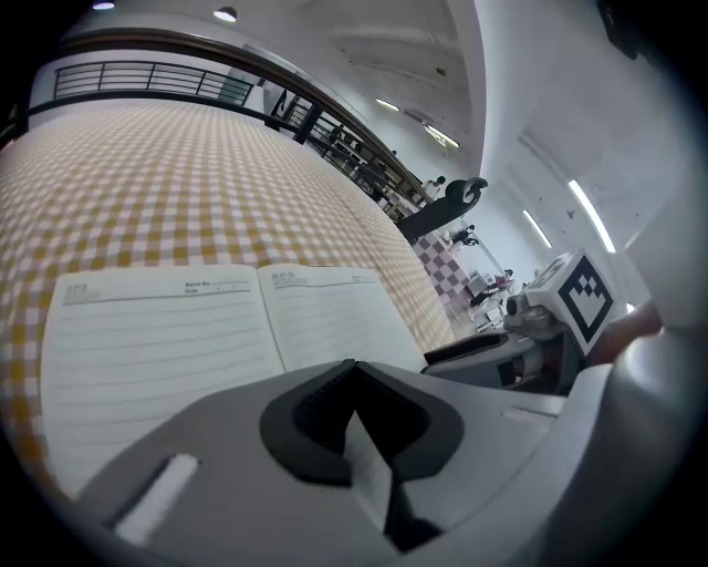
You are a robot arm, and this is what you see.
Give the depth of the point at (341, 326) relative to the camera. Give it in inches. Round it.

6 inches.

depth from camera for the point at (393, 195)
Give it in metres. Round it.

1.48 metres.

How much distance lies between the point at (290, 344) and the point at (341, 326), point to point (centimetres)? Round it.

6 centimetres.

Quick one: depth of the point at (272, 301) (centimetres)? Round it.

13 centimetres.

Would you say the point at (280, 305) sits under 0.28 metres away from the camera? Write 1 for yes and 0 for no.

1

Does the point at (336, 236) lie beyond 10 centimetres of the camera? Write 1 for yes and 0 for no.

1

